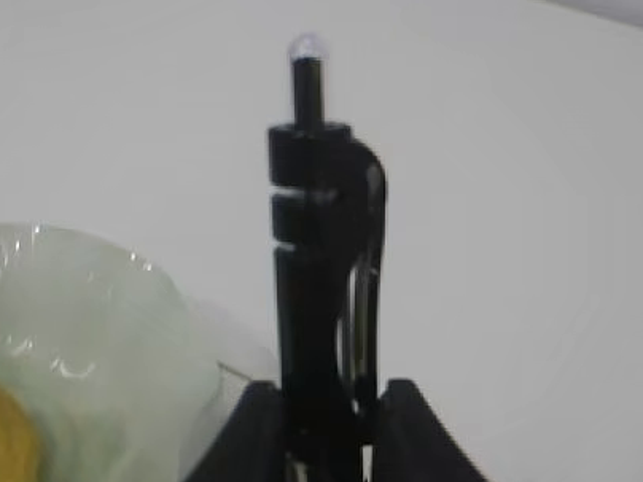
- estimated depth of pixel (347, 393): 11 cm.
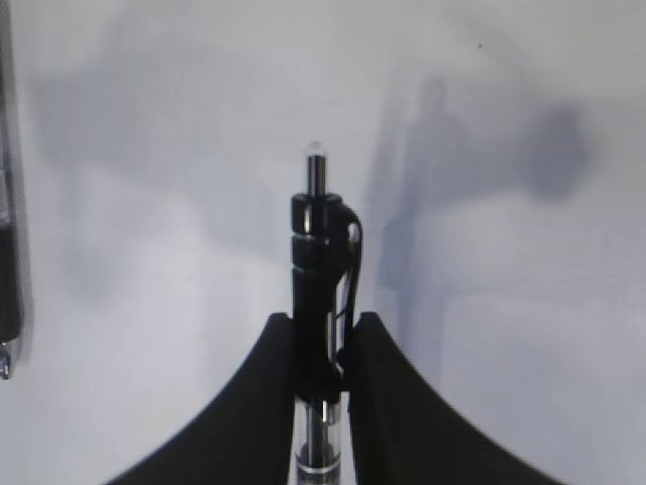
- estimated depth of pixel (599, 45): 13 cm.
